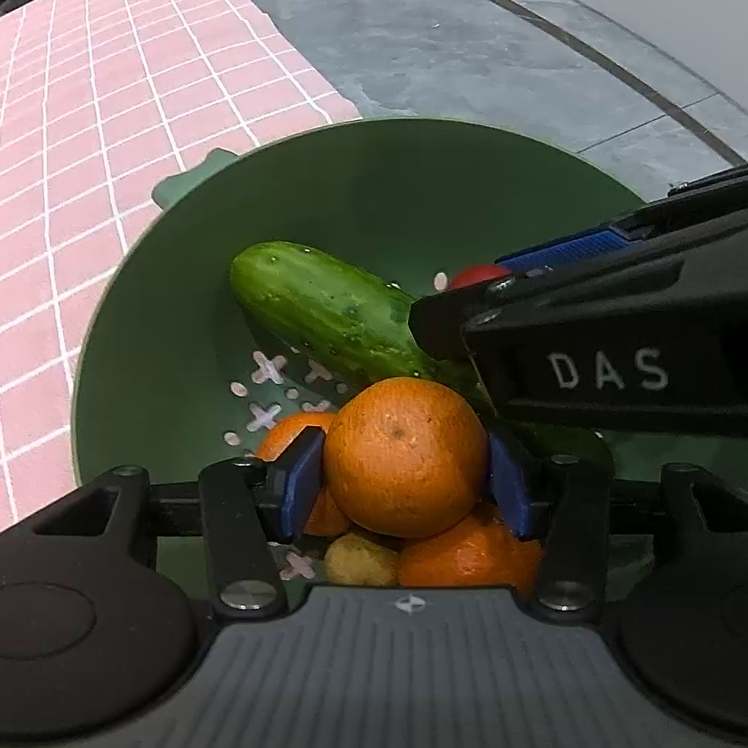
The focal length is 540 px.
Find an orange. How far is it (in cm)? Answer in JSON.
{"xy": [404, 453], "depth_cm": 13.1}
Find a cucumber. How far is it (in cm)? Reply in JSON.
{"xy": [320, 308], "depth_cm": 17.5}
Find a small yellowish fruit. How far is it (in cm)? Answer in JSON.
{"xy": [360, 561], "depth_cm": 15.9}
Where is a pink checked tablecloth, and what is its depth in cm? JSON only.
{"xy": [9, 153], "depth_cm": 31.7}
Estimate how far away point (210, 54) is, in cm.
37.6
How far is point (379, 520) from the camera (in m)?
0.132
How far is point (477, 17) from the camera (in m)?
1.228
